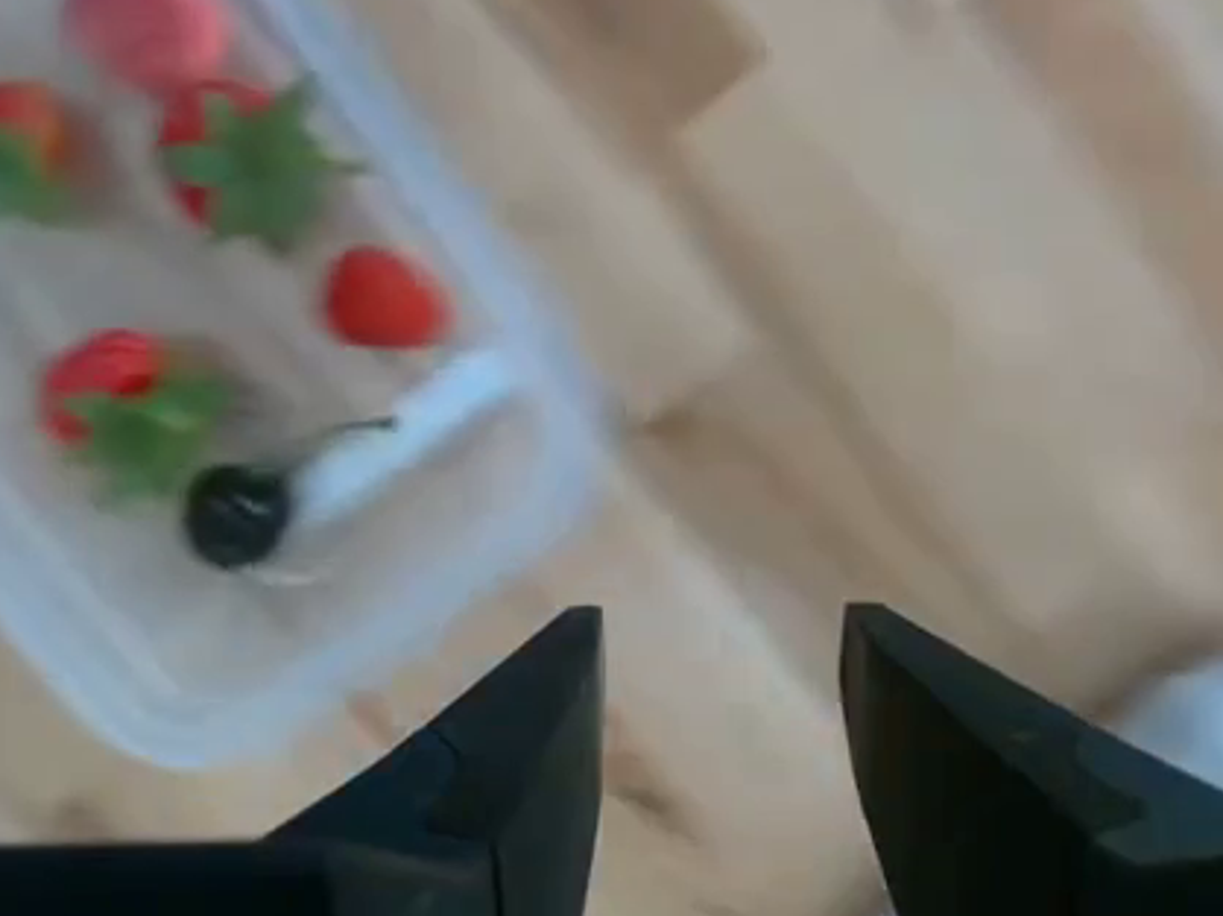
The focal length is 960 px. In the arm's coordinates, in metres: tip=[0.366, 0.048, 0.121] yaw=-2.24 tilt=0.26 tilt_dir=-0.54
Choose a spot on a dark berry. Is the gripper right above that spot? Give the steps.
Dark berry: pixel (232, 519)
Going straight down, the gripper lands at: (704, 503)
Error right in the picture ≈ -0.110 m
Error up in the picture ≈ -0.001 m
Picture right, in the arm's axes = (cos(yaw), sin(yaw)) = (cos(-2.24), sin(-2.24)) = (-0.620, -0.784)
Picture up, in the arm's axes = (-sin(yaw), cos(yaw)) = (0.784, -0.620)
Move = error right × picture right + error up × picture up = -0.110 × (-0.620, -0.784) + (-0.001) × (0.784, -0.620) = (0.067, 0.087) m
New position = tip + move = (0.366, 0.048) + (0.067, 0.087) = (0.433, 0.135) m
Distance to move = √(0.067² + 0.087²) = 0.110 m
Lined up (within 0.02 m)? 0.110 ≥ 0.02, so no
